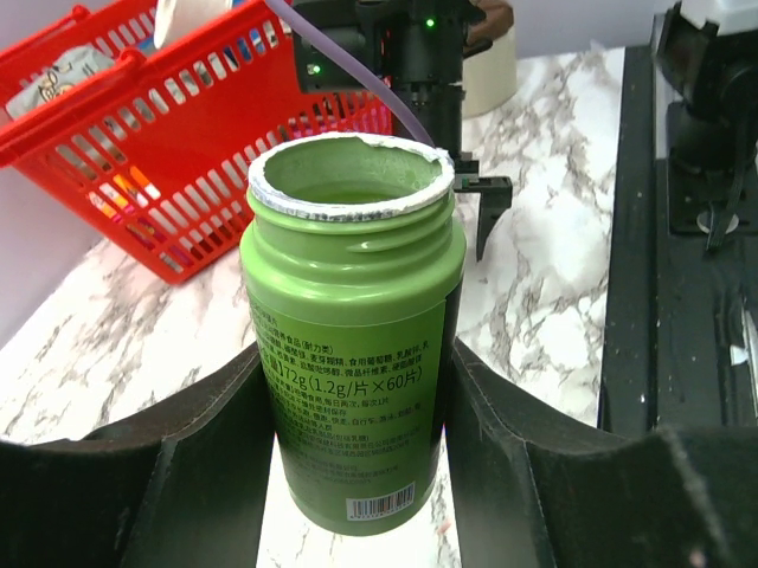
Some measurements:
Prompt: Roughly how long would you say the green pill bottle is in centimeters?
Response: 10.4 centimeters.

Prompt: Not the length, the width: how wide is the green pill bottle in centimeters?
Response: 4.4 centimeters.

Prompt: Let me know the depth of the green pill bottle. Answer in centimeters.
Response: 8.2 centimeters.

